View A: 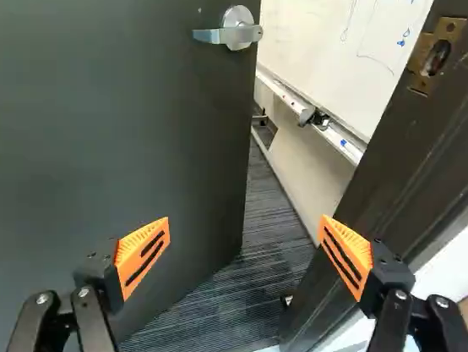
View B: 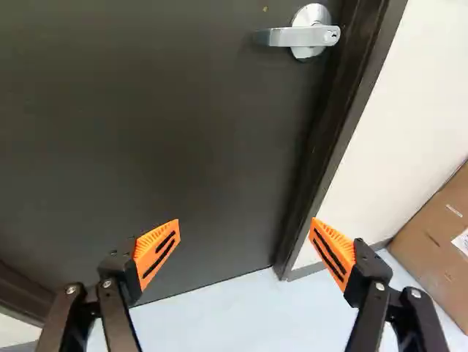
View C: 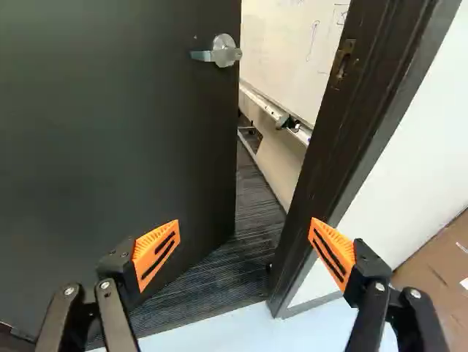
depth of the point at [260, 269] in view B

37.9 inches

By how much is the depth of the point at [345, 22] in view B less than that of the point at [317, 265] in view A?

5.7 inches

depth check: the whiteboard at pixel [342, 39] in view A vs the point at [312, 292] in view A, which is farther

the whiteboard at pixel [342, 39] in view A

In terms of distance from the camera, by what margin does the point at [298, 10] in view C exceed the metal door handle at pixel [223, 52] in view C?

14.4 inches

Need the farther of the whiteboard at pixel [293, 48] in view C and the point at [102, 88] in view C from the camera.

the whiteboard at pixel [293, 48] in view C

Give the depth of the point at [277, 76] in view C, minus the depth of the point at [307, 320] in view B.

13.5 inches

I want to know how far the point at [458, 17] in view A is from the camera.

6.6 inches

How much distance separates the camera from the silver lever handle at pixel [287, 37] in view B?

10.5 inches

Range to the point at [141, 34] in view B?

10.7 inches

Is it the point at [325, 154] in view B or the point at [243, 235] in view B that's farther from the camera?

the point at [243, 235] in view B

